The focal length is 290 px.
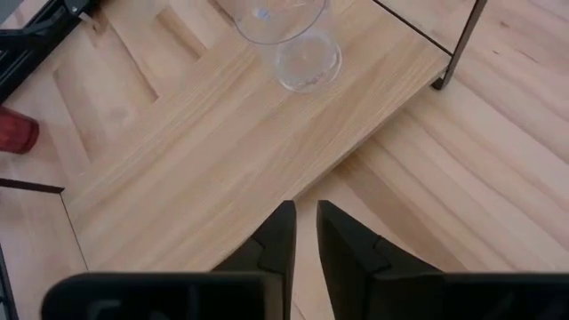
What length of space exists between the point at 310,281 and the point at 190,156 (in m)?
0.174

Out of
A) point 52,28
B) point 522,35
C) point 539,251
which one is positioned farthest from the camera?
point 52,28

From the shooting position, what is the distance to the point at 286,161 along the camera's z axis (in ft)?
0.877

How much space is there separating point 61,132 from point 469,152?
0.553 metres

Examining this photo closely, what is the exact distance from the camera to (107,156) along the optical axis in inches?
13.46

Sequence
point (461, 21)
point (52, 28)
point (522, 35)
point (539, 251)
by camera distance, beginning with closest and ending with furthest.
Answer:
point (539, 251), point (522, 35), point (461, 21), point (52, 28)

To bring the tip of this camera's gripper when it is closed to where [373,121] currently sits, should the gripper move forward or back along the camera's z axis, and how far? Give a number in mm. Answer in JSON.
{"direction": "forward", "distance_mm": 141}

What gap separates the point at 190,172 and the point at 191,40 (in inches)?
8.44

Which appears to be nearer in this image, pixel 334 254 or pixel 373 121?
pixel 334 254

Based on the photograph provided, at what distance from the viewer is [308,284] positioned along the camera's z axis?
0.275 m

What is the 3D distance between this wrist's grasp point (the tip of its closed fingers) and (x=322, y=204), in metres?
0.007

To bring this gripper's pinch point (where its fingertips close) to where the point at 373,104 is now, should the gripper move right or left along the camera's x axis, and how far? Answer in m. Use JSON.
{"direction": "right", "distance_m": 0.068}

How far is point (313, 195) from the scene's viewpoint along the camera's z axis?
0.295m

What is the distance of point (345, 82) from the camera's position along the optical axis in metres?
0.268

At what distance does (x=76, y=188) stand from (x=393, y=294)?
0.399 metres

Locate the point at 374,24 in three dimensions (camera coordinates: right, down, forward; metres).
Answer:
(0.086, -0.131, 0.273)

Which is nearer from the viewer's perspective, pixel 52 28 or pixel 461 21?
pixel 461 21

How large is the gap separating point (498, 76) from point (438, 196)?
0.127 metres

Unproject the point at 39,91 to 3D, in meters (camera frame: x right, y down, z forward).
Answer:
(-0.424, -0.124, 0.495)

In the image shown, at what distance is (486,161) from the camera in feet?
0.830

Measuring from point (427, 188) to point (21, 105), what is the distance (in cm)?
65.0

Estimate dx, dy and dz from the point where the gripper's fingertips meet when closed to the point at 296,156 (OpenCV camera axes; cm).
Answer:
(0.1, -2.5, 15.6)

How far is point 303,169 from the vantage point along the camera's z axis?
0.260 m

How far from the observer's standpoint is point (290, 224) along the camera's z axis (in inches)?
3.32

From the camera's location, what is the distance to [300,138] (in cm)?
26.8

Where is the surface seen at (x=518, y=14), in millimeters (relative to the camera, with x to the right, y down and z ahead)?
(226, -142, 275)

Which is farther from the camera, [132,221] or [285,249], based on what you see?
[132,221]
